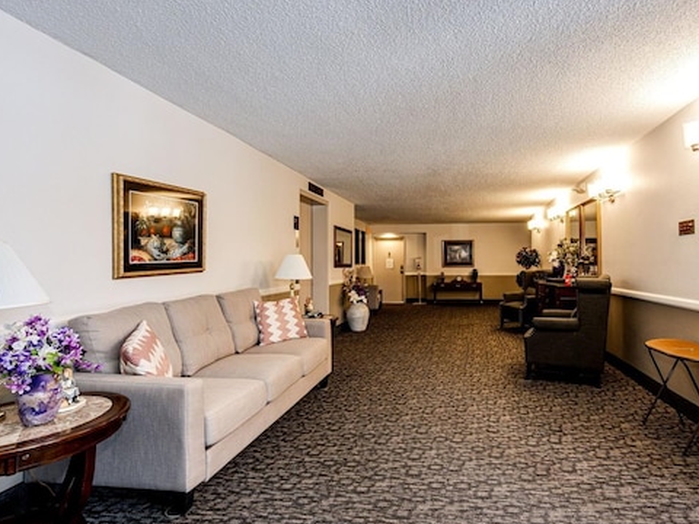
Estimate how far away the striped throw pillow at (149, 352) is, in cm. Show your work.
Opposite edges: (144, 319), (144, 376)
True size ≈ 31.7 cm
Size in pixels = 376 - 319 = 57 px
Focal length ≈ 440 px
Depth = focal length * true size / size in pixels = 440 * 31.7 / 57 = 244.7 cm
